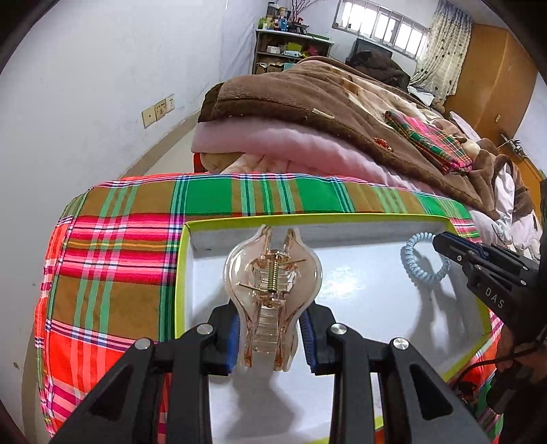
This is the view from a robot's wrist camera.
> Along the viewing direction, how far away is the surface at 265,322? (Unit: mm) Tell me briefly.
Depth: 85 mm.
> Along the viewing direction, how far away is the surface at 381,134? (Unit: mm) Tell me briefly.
Depth: 421 mm.
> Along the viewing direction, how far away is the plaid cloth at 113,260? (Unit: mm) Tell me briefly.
Depth: 138 mm.
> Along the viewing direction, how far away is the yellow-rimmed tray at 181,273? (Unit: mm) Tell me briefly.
Depth: 118 mm.
